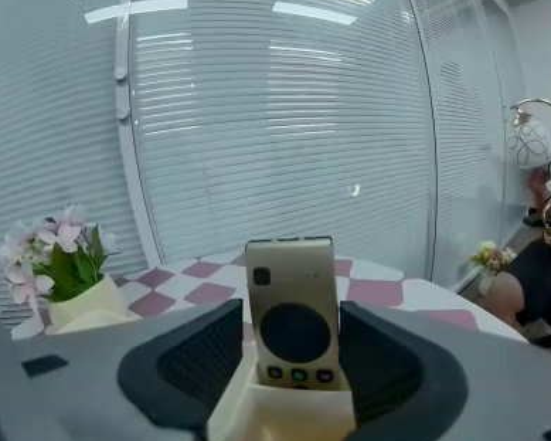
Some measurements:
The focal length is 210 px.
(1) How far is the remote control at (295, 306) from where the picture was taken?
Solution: approximately 4.1 inches
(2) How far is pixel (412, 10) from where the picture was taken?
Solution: approximately 22.0 inches
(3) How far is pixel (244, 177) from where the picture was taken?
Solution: approximately 21.4 inches
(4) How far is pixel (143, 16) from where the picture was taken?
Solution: approximately 14.1 inches
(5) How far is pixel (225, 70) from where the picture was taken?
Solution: approximately 18.1 inches
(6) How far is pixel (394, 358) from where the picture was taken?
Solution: approximately 2.5 inches
